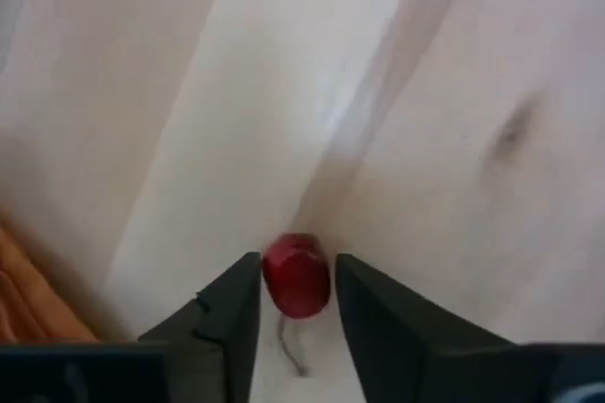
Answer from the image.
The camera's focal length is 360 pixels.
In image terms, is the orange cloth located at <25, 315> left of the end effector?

yep

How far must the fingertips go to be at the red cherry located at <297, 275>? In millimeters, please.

About 9 mm straight-line.

